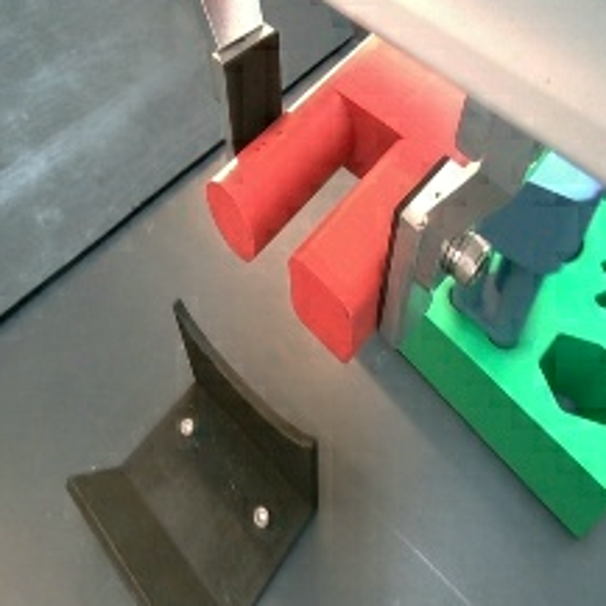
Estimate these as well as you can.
Operator: depth of the point at (548, 113)
(in centimeters) Format: JSON
Robot: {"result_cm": 6.5}
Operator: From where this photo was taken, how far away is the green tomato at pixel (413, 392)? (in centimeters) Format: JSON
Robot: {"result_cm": null}
Operator: Need the closer of the point at (127, 406) and the point at (565, 543) to the camera. Format: JSON
Robot: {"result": "point at (565, 543)"}
Operator: Point to any fixture. Format: JSON
Robot: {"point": [205, 509]}
